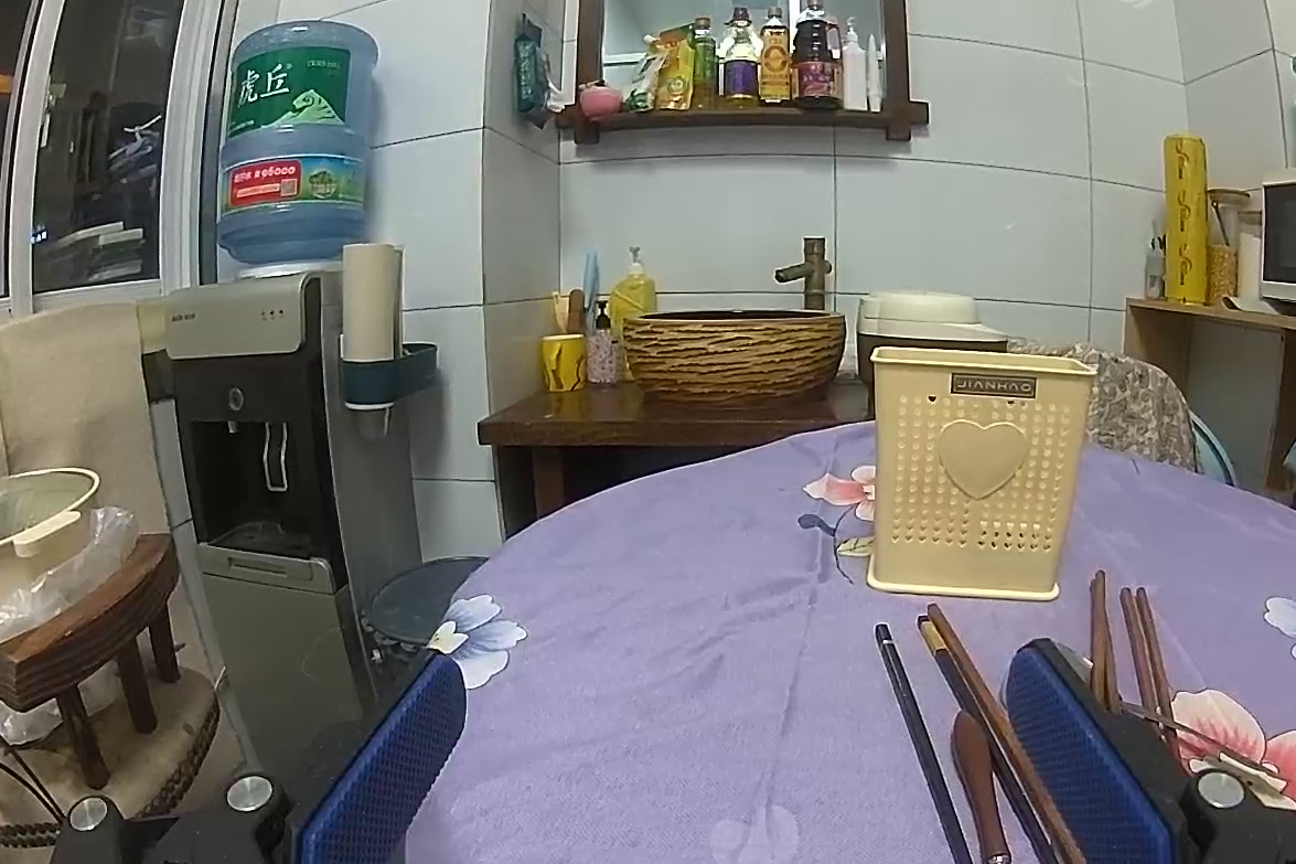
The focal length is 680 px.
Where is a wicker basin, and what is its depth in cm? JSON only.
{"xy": [706, 356], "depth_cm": 100.7}
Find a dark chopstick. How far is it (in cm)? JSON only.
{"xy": [884, 635], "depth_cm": 37.3}
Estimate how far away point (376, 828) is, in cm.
7.0
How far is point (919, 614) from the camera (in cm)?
40.3
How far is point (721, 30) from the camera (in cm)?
124.7
